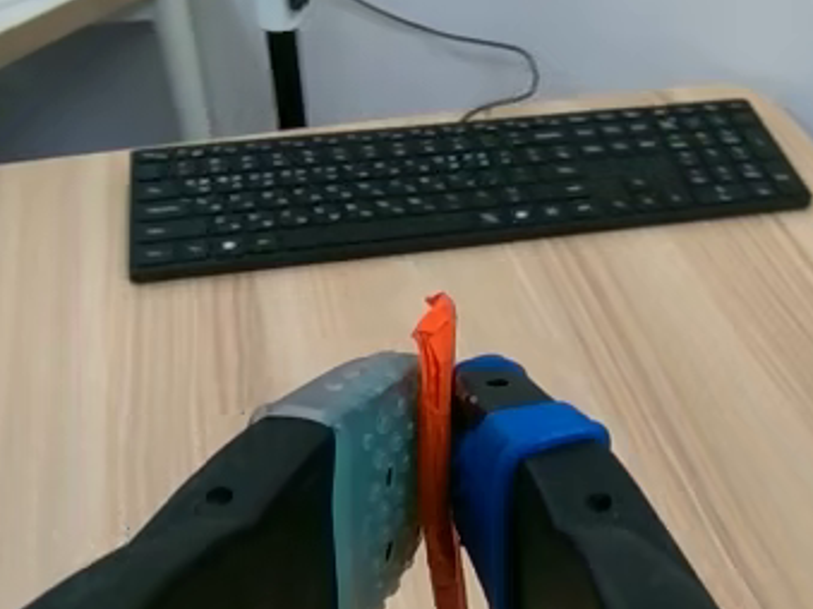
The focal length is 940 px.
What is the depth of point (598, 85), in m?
0.771
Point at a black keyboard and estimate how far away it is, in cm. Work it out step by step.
Pixel: (269, 202)
Endpoints: (130, 216), (784, 157)
Apparent span = √((784 - 130)² + (216 - 157)²) = 657 px
True span ≈ 41.2 cm
Depth = focal length × true span / apparent span = 940 × 41.2 / 657 = 58.9 cm
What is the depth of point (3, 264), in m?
0.523
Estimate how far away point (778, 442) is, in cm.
46.1
